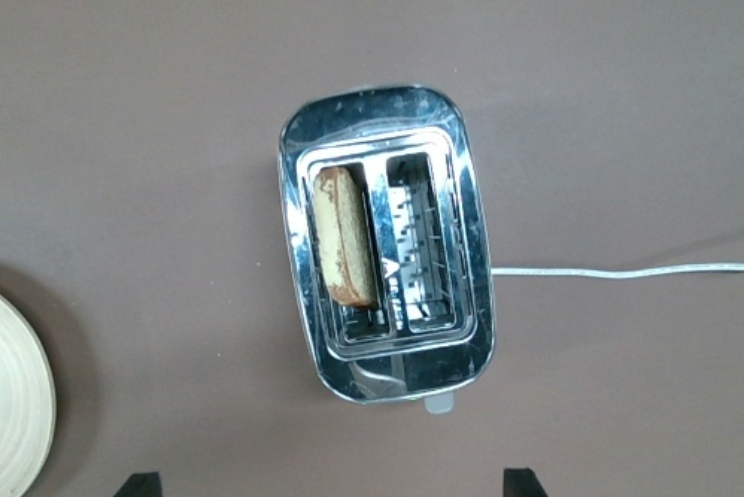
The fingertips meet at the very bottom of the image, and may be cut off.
Move the jaws to point at the toaster at pixel [473, 270]: how far each way? 9.3 centimetres to the right and 2.6 centimetres up, roughly.
Depth estimate for the toaster at pixel [473, 270], please. Approximately 45.3 centimetres.
